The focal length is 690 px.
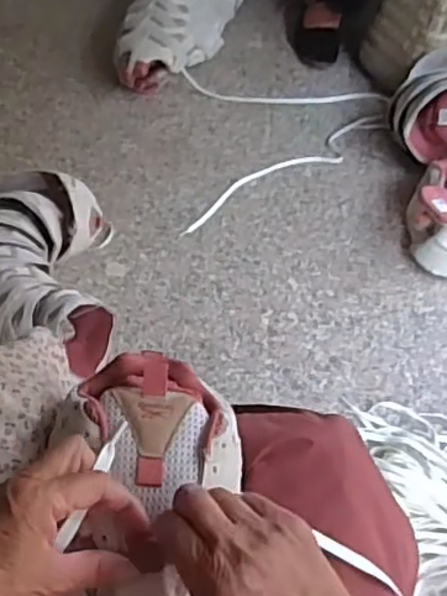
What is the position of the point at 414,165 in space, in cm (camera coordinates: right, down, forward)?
(33.6, -23.5, 137.9)

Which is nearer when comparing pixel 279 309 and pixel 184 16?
pixel 279 309

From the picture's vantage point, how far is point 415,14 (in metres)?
1.427

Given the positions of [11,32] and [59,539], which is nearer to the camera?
[59,539]

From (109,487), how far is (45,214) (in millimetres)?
675

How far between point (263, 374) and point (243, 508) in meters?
0.665

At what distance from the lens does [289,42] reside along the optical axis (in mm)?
1594

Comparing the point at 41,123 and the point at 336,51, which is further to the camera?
the point at 336,51

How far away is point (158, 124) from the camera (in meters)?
1.341

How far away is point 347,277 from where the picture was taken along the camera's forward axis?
1.184 meters

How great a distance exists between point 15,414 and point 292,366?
64.7 cm

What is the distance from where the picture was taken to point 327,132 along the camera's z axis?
1415 millimetres

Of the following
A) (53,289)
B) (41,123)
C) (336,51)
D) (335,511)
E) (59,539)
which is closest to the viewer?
(59,539)

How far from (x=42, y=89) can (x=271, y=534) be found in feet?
3.847

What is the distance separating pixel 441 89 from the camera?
1.314m

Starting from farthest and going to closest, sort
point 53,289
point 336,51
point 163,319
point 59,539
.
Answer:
point 336,51, point 163,319, point 53,289, point 59,539

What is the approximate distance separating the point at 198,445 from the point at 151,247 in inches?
29.09

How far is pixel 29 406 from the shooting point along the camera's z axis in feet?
1.550

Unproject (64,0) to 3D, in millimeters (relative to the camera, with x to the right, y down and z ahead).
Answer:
(-354, -643, 1543)

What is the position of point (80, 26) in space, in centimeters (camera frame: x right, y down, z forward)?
(-31.3, -57.5, 151.3)

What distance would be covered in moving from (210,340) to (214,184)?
1.097 feet

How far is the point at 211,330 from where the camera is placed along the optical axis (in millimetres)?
1066

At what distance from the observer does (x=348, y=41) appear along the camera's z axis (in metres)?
1.578
